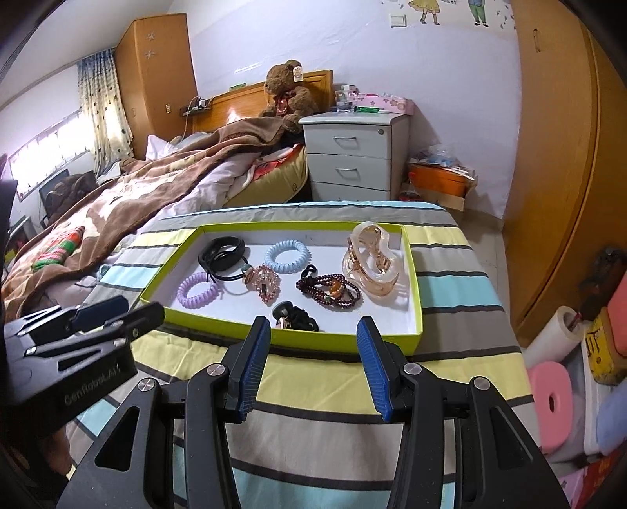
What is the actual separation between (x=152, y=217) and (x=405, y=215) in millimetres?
671

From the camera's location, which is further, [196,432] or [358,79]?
[358,79]

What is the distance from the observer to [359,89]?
3.556ft

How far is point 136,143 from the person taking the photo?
1.802 m

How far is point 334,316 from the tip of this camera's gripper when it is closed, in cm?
9.0

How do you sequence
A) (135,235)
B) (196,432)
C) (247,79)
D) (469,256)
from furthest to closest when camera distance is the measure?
(247,79) → (135,235) → (469,256) → (196,432)

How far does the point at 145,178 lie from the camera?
3.608ft

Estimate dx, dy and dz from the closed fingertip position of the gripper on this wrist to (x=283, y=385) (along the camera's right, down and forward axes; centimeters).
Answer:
(-2.3, 5.9, 4.1)

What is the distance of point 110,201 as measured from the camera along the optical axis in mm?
806

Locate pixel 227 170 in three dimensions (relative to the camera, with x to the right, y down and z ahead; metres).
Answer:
(-0.305, -0.338, 0.795)

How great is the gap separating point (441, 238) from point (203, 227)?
1.090ft

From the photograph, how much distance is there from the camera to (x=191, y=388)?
0.064 meters

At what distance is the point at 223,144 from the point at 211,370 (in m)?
1.122

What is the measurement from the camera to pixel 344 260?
256mm

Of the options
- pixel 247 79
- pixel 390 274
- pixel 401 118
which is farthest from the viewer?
pixel 247 79

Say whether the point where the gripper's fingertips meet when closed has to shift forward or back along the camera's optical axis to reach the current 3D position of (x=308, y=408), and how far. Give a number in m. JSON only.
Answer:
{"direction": "forward", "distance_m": 0.024}

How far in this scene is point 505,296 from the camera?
750 millimetres

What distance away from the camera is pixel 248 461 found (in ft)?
0.401

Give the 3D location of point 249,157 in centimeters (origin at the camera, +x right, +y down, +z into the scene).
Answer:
(-25.8, -43.8, 91.6)

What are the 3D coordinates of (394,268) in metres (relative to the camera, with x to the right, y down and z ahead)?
(0.074, 0.004, 0.208)

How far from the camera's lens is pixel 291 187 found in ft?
3.364

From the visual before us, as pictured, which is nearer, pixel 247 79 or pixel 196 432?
pixel 196 432

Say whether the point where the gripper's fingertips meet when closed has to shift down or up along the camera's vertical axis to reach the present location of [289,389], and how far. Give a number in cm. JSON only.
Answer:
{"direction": "down", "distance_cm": 6.1}

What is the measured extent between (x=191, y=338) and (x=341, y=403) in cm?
15.5

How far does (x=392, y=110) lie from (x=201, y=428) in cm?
124.7

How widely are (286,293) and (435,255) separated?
182mm

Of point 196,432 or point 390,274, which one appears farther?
point 390,274
